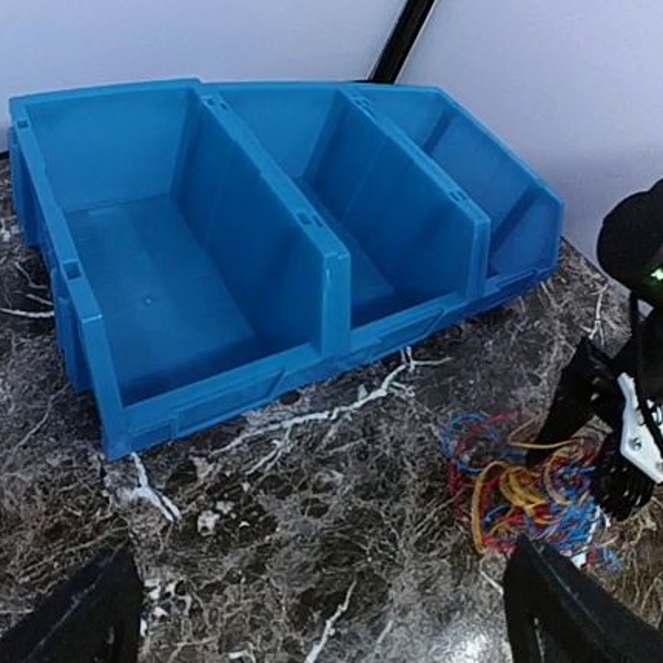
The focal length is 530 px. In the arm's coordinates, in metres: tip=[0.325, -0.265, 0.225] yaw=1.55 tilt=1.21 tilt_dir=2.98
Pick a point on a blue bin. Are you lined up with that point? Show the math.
Blue bin: pixel (249, 241)
Where the gripper would land if it went straight down: (189, 654)
Gap right in the picture ≈ 0.000 m
Gap up in the picture ≈ 0.257 m
Picture right, in the arm's axes = (cos(yaw), sin(yaw)) = (cos(1.55), sin(1.55)) = (0.021, 1.000)
Picture up, in the arm's axes = (-sin(yaw), cos(yaw)) = (-1.000, 0.021)
Move = gap right × picture right + gap up × picture up = 0.000 × (0.021, 1.000) + 0.257 × (-1.000, 0.021) = (-0.257, 0.005) m
Goal = tip + move = (0.325, -0.265) + (-0.257, 0.005) = (0.068, -0.260) m
Distance to move = √((-0.257)² + 0.005²) = 0.257 m
Lined up (within 0.02 m)? 0.257 ≥ 0.02, so no
